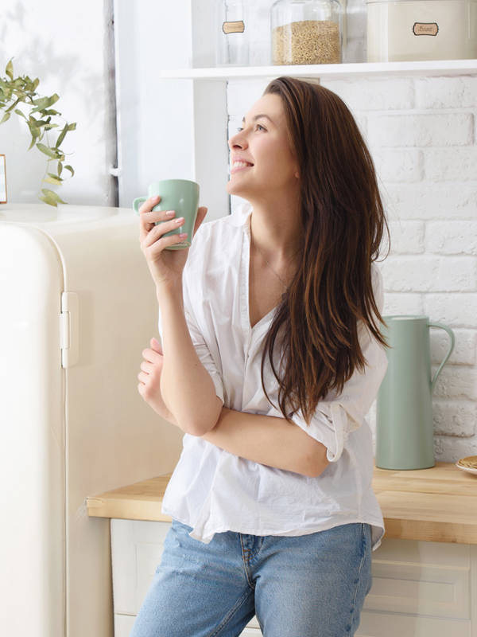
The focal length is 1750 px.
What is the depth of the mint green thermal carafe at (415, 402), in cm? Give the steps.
Opposite edges: (420, 315), (406, 470)
Physical span ≈ 30.0 cm
Span in pixels = √((420 − 406)² + (470 − 315)²) = 156 px
Depth = focal length × physical span / span in pixels = 1750 × 30.0 / 156 = 336.5 cm
